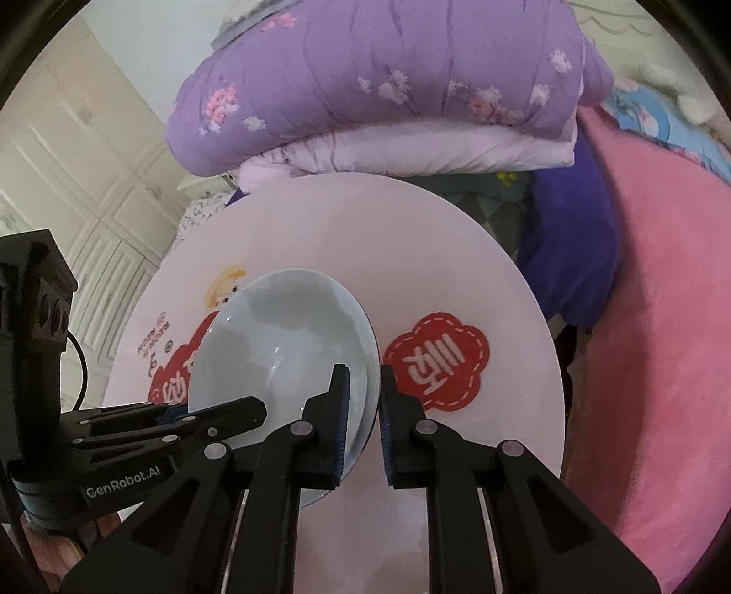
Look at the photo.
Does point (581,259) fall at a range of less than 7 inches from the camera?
Nope

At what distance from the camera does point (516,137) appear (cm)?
Around 38.2 centimetres

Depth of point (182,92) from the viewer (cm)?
Around 48.9 centimetres

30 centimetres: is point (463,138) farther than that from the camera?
Yep

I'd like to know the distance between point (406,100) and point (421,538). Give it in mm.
Around 523 millimetres

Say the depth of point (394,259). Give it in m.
Around 0.242 metres

